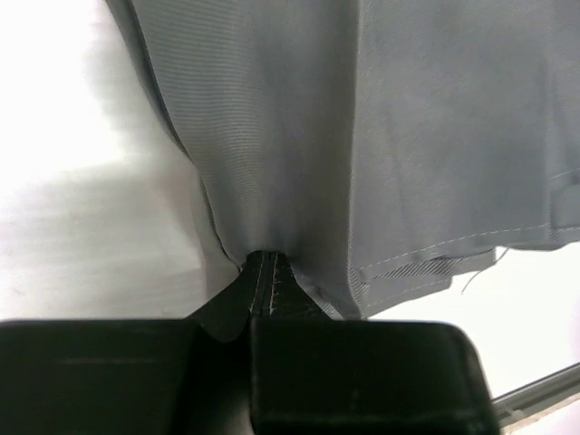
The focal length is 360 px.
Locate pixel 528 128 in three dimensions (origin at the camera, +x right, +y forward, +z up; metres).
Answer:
(0.131, 0.188, 0.049)

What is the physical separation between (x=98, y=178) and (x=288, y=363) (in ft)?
0.38

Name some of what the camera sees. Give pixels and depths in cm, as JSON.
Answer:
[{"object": "clothing", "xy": [408, 136], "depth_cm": 16.4}]

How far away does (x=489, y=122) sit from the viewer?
180mm

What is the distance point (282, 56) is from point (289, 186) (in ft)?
0.16

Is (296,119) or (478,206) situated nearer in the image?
(296,119)

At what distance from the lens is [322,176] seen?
146 millimetres

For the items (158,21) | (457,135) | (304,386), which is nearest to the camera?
(304,386)

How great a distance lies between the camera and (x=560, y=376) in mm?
292

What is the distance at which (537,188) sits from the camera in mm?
199

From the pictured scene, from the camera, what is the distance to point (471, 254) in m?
0.20

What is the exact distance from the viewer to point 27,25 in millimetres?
105

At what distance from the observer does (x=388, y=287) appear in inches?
7.30

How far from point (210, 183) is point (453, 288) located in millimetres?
158

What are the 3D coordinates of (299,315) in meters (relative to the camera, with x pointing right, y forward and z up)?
(0.004, 0.081, -0.022)

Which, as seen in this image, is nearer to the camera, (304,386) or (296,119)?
(304,386)

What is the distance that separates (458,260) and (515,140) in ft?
0.23

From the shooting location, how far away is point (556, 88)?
184 mm
